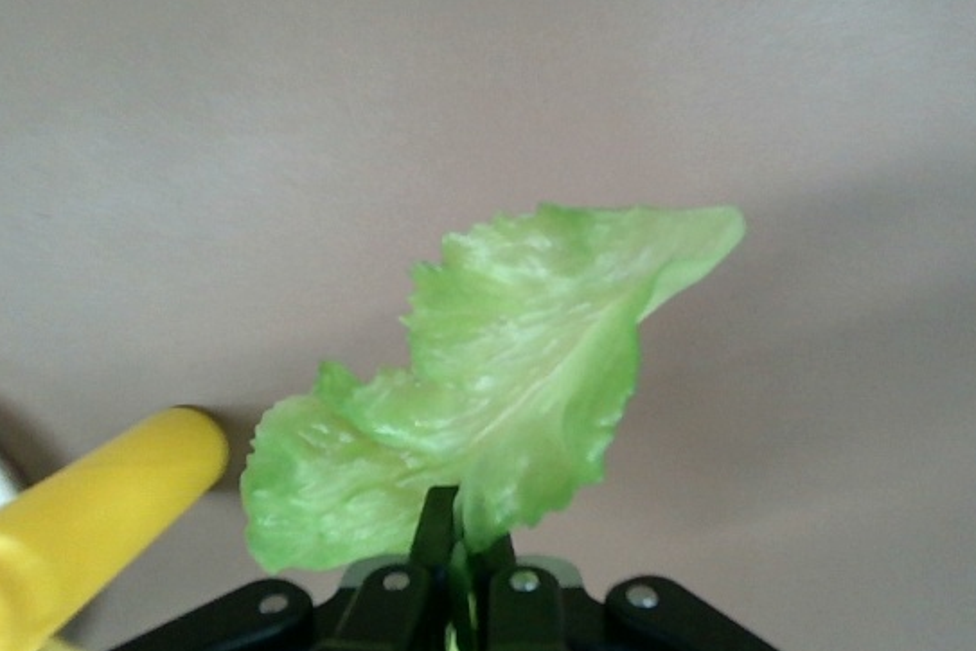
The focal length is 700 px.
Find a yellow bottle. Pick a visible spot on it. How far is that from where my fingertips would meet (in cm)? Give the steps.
Where the fingertips would meet: at (473, 531), depth ≈ 16.4 cm
Yellow bottle: at (33, 561), depth ≈ 22.9 cm
Forward = object depth − fingertip depth = 22.9 − 16.4 = 6.5 cm
Right of the fingertips ≈ -15.1 cm
Down from the fingertips ≈ 3.5 cm
Straight-line distance = √(forward² + right² + down²) = √(6.5² + (-15.1)² + 3.5²) = 16.8 cm
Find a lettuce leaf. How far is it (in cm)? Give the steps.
Position in the image: (504, 409)
Opposite edges: (308, 568), (673, 210)
Size in pixels = √((673 − 308)² + (568 − 210)²) = 511 px
Actual size ≈ 12.7 cm
Distance = focal length × actual size ÷ size in pixels = 700 × 12.7 ÷ 511 = 17.4 cm
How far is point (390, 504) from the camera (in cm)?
16.6
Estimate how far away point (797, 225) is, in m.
0.320
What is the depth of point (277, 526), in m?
0.170
